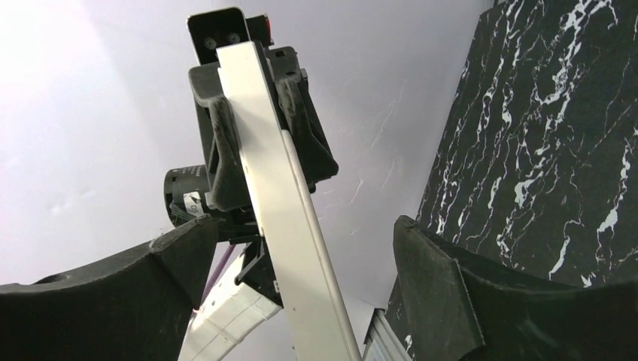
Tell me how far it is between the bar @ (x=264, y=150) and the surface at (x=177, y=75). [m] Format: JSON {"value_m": 0.576}
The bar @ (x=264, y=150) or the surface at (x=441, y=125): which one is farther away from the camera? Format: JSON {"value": "surface at (x=441, y=125)"}
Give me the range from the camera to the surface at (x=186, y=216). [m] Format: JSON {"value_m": 0.272}
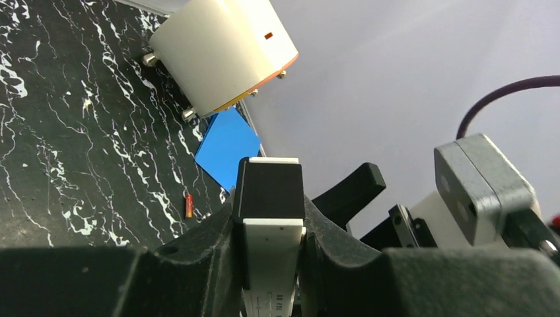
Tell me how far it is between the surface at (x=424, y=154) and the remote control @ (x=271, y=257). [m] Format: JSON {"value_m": 0.742}
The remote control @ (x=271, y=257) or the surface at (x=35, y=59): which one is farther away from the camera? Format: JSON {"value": "surface at (x=35, y=59)"}
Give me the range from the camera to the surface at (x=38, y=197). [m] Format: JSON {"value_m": 0.332}
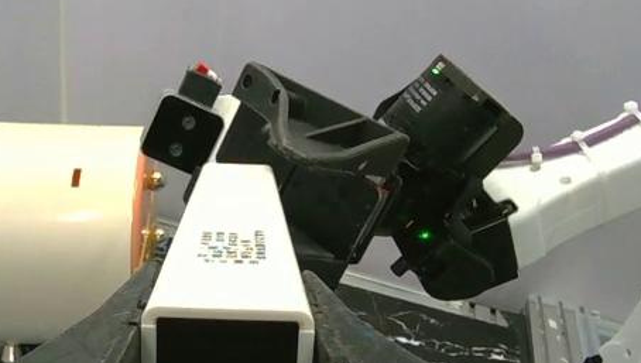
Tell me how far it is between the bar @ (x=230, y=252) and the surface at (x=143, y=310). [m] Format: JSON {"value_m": 0.025}
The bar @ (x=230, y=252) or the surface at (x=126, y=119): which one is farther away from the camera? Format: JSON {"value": "surface at (x=126, y=119)"}
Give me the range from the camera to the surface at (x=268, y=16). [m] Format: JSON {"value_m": 0.800}
